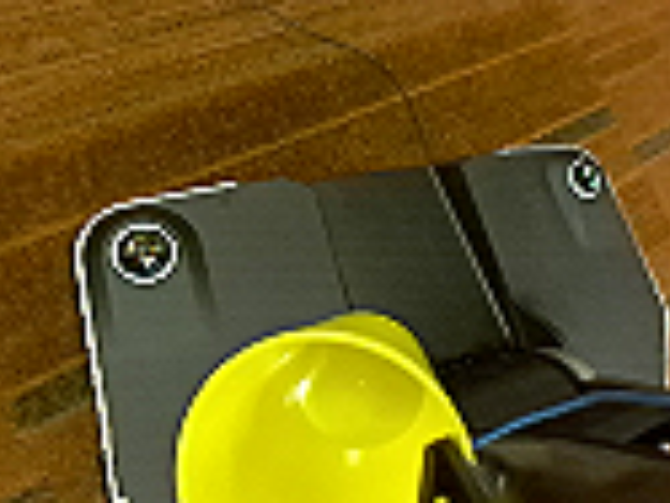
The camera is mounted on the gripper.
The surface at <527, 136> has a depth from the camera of one hundred one centimetres.
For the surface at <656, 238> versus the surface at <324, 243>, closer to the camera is the surface at <324, 243>.
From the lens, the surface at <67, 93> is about seventy-five centimetres away.
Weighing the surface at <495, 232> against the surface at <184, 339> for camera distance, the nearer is the surface at <184, 339>.
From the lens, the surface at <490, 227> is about fifty-seven centimetres away.
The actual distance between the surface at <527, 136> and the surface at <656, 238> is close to forty centimetres.
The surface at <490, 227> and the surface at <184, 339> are thirty-six centimetres apart.
